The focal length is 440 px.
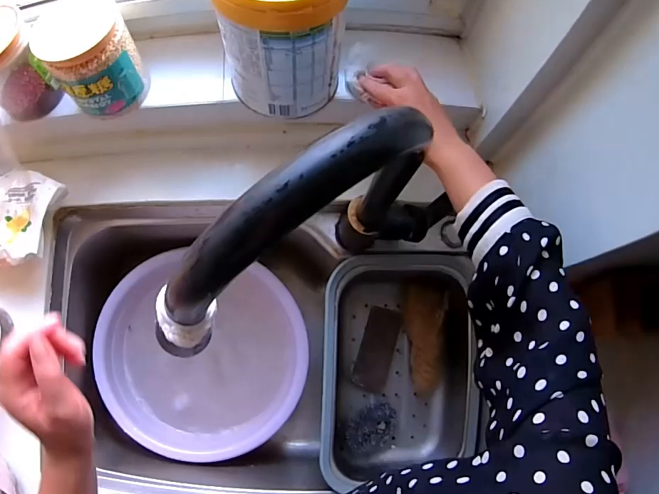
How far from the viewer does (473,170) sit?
16.21 inches

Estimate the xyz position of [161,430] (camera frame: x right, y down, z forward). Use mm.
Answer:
(-251, 290, 605)

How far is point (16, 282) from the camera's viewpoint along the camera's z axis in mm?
502

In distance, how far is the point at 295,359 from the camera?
64.7cm

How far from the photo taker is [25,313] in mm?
485

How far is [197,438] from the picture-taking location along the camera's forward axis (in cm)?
62.2

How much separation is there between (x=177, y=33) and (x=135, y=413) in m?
0.57

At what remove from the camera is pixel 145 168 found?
0.58 metres

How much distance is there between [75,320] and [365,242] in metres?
0.44

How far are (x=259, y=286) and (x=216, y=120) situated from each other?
26.9cm

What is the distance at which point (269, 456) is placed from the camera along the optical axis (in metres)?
0.68

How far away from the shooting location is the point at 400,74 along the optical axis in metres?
0.46

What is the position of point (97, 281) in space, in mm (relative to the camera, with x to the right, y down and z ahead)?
(-342, 51, 584)

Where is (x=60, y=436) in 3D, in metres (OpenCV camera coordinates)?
(-0.176, 0.132, 0.236)

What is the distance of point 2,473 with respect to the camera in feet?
1.33
